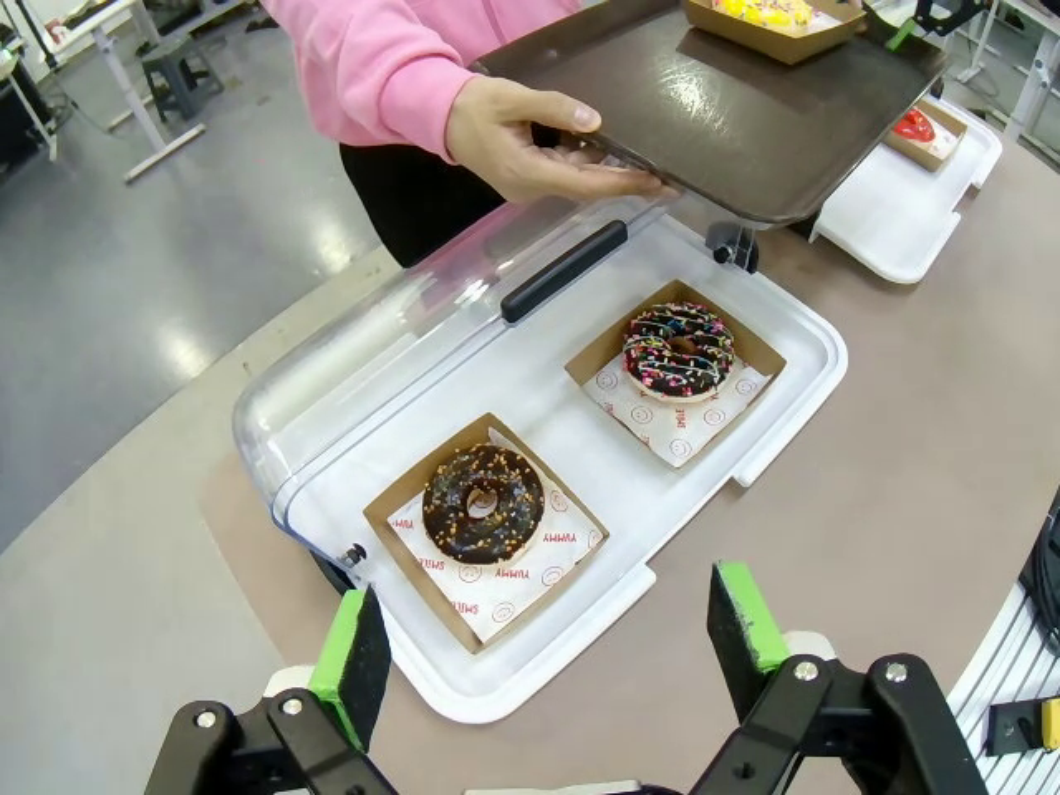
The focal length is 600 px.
From the viewpoint of this photo, the chocolate donut seen at [491, 539] is 42.6 centimetres away.
The width across the chocolate donut seen at [491, 539] works out to 8.9 centimetres.
